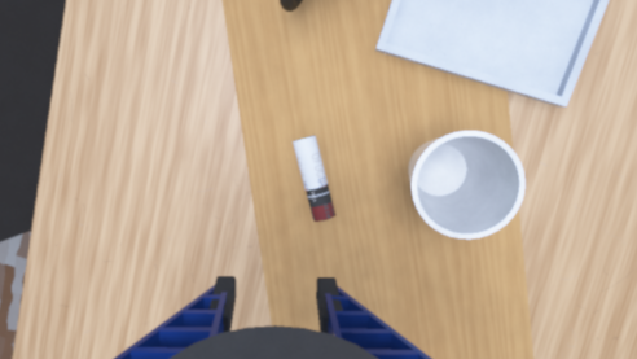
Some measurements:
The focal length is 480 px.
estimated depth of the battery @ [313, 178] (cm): 36.6
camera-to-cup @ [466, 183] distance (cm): 36.9
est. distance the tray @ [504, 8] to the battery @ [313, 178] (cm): 18.7
